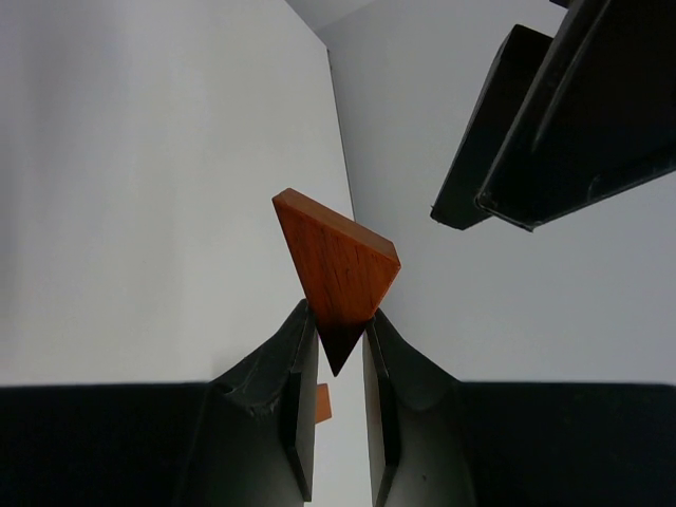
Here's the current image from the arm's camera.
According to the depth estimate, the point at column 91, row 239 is 27.6 cm from the camera.
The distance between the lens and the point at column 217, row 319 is 36.3 cm.
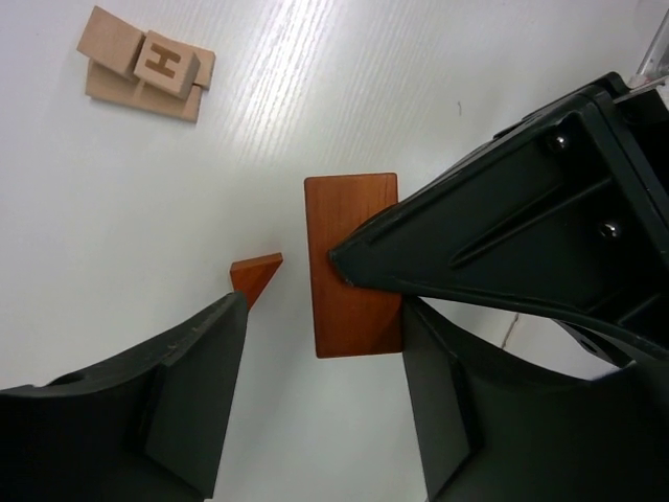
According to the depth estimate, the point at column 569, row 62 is 35.5 cm from the camera.
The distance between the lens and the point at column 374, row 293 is 13.4 cm.
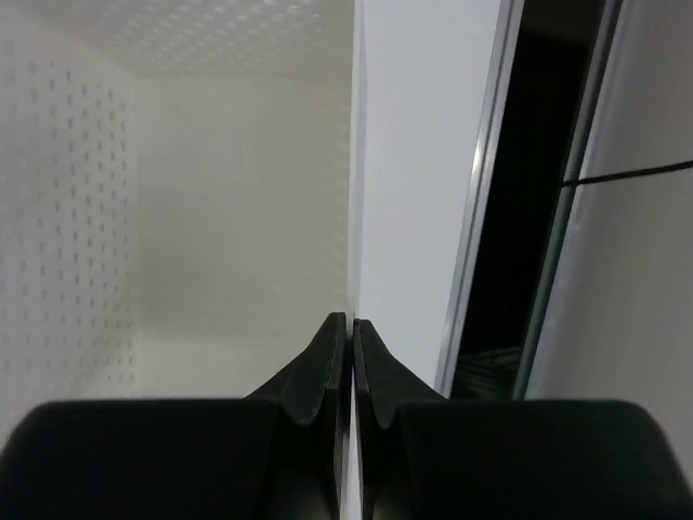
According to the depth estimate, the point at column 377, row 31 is 27.8 cm from the camera.
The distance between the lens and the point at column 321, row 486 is 6.0 cm.
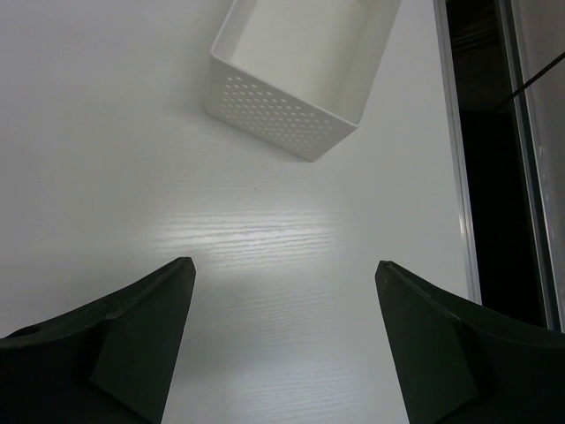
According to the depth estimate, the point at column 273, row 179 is 33.8 cm from the camera.
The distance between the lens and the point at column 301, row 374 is 32.3 cm.
